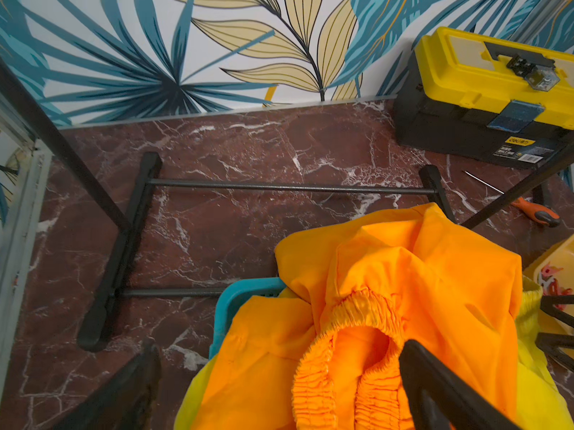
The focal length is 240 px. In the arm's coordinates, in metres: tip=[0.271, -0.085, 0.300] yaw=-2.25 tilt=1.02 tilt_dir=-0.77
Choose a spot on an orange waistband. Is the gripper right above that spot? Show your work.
Orange waistband: pixel (347, 334)
Going straight down, the gripper lands at: (257, 362)
Error right in the image ≈ 0.082 m
Error up in the image ≈ 0.021 m
Image right, in the arm's axes = (cos(yaw), sin(yaw)) = (cos(-2.25), sin(-2.25)) = (-0.628, -0.778)
Image up, in the arm's axes = (-sin(yaw), cos(yaw)) = (0.778, -0.628)
Move = error right · image right + error up · image up = 0.082 · (-0.628, -0.778) + 0.021 · (0.778, -0.628) = (-0.035, -0.077) m
New position = tip + move = (0.271, -0.085) + (-0.035, -0.077) = (0.236, -0.162) m
Length of the move = √((-0.035)² + (-0.077)²) = 0.085 m
Lined up (within 0.02 m)? 0.085 ≥ 0.02, so no
